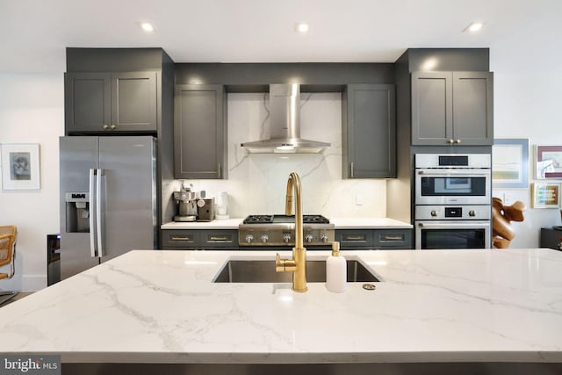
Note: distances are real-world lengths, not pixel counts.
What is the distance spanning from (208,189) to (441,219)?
2.53 m

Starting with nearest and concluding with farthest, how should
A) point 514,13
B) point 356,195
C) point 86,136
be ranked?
point 514,13, point 86,136, point 356,195

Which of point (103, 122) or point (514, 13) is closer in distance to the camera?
point (514, 13)

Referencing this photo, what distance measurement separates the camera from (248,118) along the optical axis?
129 inches

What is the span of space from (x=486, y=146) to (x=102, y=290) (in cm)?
324

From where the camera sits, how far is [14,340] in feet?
2.11

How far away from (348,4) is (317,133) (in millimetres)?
1443

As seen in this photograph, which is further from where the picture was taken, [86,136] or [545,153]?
[545,153]

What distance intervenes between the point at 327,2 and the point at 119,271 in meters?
2.16

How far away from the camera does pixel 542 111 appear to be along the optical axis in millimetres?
3363

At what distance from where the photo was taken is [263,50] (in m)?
2.71

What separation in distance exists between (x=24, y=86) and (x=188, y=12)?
8.76ft

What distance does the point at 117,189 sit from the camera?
2.46 metres

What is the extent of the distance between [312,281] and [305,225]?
1.27 m

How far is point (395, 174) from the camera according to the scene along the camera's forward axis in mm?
2957

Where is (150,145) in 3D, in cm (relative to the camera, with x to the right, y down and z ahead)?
(-119, -39, 248)

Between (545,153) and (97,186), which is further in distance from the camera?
(545,153)

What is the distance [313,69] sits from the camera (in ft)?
9.80

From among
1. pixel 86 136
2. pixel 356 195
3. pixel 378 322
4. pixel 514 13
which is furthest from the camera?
pixel 356 195

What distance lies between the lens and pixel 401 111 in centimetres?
282

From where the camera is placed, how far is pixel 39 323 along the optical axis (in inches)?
28.1

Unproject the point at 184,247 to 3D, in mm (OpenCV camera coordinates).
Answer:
(-930, 577, 2621)

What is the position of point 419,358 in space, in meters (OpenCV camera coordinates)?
(0.31, 0.38, 0.60)
